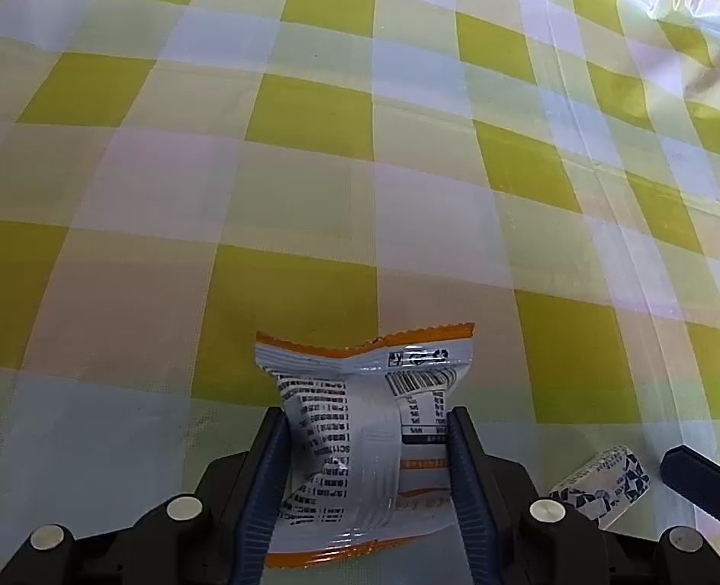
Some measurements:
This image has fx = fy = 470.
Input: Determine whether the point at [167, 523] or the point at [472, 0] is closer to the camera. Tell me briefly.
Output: The point at [167, 523], by the look of it.
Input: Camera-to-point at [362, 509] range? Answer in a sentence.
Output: The depth is 106 mm.
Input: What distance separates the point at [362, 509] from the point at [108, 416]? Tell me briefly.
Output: ~75 mm
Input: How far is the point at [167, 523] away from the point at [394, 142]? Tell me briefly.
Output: Around 184 mm.
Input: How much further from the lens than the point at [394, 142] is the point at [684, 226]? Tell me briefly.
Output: Around 44 mm deeper.
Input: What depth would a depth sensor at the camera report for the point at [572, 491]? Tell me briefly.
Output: 126 mm from the camera.
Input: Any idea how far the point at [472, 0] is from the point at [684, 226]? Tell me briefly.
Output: Approximately 216 mm.
